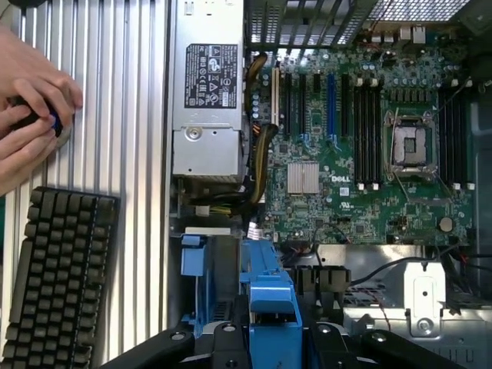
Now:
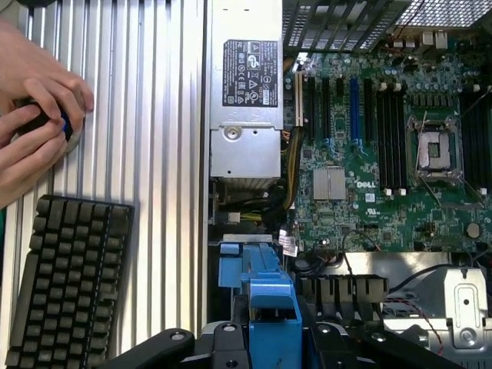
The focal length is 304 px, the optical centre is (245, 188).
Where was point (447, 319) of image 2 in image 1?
[406, 309]
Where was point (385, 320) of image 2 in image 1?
[345, 309]
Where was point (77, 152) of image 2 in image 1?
[68, 146]
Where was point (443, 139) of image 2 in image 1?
[419, 134]
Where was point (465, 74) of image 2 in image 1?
[445, 69]
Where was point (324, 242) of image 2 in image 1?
[297, 234]
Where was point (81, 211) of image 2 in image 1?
[70, 202]
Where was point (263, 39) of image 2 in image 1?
[223, 43]
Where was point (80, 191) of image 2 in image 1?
[71, 183]
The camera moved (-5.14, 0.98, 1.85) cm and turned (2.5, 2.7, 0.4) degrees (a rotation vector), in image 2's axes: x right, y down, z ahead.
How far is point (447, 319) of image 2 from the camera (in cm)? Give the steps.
Match in image 1: (406, 309)
Lens distortion: small
Without the rotation = (406, 309) rotated by (-2.5, -2.7, -0.4) degrees = (392, 320)
Disparity in x = 392 - 447 = -55 px
Pixels from centre = 392 - 245 = 147 px
Depth = (focal length * move right - pixels from centre * move ahead) / disparity = (304 * (-5.14) - 147 * 1.85) / (-55) = (-1562.56 - 271.95) / (-55) = -1834.51 / (-55) = 33.4 cm
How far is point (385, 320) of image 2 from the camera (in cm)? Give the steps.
Match in image 1: (345, 309)
Lens distortion: small
Without the rotation = (345, 309) rotated by (-2.5, -2.7, -0.4) degrees = (332, 322)
Disparity in x = 332 - 385 = -53 px
Pixels from centre = 332 - 245 = 87 px
Depth = (focal length * move right - pixels from centre * move ahead) / disparity = (304 * (-5.14) - 87 * 1.85) / (-53) = (-1562.56 - 160.95) / (-53) = -1723.51 / (-53) = 32.5 cm
